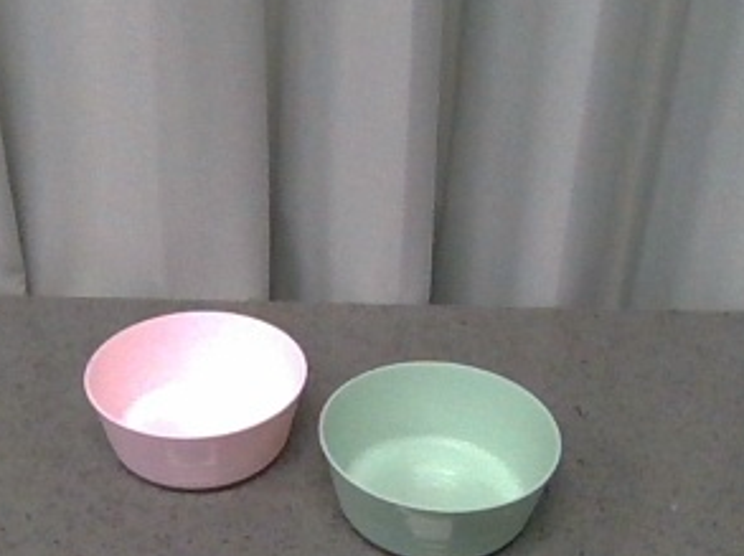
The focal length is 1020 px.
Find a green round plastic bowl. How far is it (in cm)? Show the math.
Pixel: (438, 450)
Edge pixels: (328, 462), (557, 462)
Size in the image = 557 - 328 = 229 px
Actual size ~ 11.4 cm
Depth = focal length * actual size / size in the image = 1020 * 11.4 / 229 = 50.8 cm
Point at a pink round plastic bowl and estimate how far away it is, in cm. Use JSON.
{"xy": [191, 389], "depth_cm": 60.2}
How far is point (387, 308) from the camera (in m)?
0.701
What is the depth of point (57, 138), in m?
0.665
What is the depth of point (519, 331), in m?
0.675
